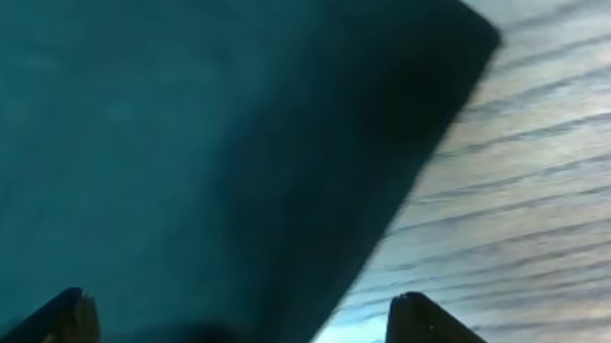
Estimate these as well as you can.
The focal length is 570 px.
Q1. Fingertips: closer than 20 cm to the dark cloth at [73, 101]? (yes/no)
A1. yes

